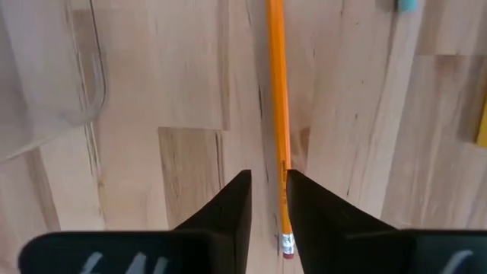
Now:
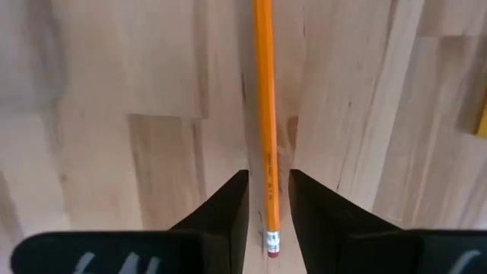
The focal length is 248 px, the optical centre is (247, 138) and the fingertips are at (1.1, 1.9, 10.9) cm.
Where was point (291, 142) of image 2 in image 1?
[304, 151]
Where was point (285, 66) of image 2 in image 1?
[298, 85]
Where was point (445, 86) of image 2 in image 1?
[444, 99]
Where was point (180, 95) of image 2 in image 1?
[205, 110]
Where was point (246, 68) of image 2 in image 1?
[262, 86]
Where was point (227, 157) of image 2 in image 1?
[245, 165]
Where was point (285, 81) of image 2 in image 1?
[298, 96]
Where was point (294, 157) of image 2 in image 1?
[307, 165]
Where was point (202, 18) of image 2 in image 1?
[225, 46]
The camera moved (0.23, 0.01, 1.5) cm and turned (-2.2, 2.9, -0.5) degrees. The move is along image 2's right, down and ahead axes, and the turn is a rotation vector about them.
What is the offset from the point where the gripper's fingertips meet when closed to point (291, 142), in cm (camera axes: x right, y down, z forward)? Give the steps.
In image 1: (304, 151)
Lens distortion: small
Corrected for the turn = (304, 151) rotated by (2.2, -2.9, 0.5) degrees = (291, 142)
Shift in x = 291 - 291 = 0 px, too small to triangulate
Depth by eye ≈ 12.5 cm
Right of the camera = (x - centre x) × depth / focal length = (291 - 247) × 12.5 / 248 = 2.2 cm
Down from the camera = (y - centre y) × depth / focal length = (142 - 138) × 12.5 / 248 = 0.2 cm
Offset = (right, down, depth) - fingertips = (2.2, 0.2, 12.5) - (1.1, 1.9, 10.9) = (1.1, -1.7, 1.6) cm
Is that point where the fingertips would close? no
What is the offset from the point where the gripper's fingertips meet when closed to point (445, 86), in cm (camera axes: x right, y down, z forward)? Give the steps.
In image 1: (444, 99)
Lens distortion: small
Corrected for the turn = (444, 99) rotated by (2.2, -2.9, 0.5) degrees = (426, 92)
Shift in x = 426 - 445 = -19 px
Pixels from centre = 426 - 247 = 179 px
Depth = (focal length × move right - pixels from centre × move ahead) / shift = (248 × 0.23 - 179 × 1.5) / (-19) = (57.04 - 268.5) / (-19) = -211.46 / (-19) = 11.1 cm
Right of the camera ≈ 9.0 cm
Down from the camera ≈ -2.4 cm
Offset = (right, down, depth) - fingertips = (9.0, -2.4, 11.1) - (1.1, 1.9, 10.9) = (7.9, -4.3, 0.2) cm
Is that point where the fingertips would close? no
